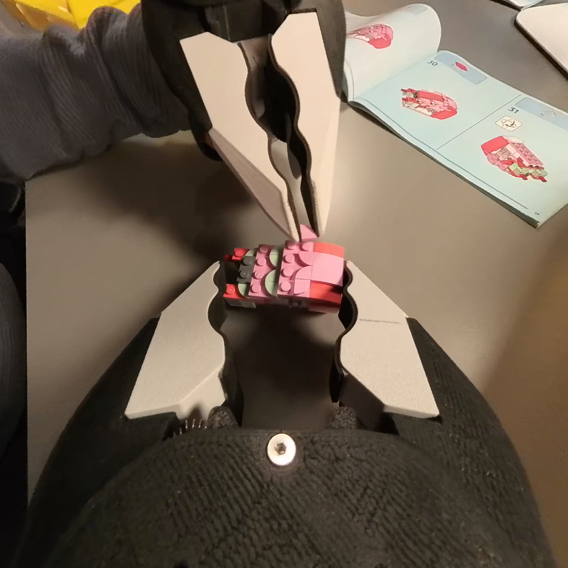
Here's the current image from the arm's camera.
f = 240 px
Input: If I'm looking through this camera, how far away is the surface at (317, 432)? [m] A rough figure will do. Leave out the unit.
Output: 0.05
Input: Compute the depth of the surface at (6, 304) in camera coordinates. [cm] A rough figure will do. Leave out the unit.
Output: 26
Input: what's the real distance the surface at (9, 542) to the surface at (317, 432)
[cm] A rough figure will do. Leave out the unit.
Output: 36
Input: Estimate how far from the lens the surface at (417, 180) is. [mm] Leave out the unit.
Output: 195
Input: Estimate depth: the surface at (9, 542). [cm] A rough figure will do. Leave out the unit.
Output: 21
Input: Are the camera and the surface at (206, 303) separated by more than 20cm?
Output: no
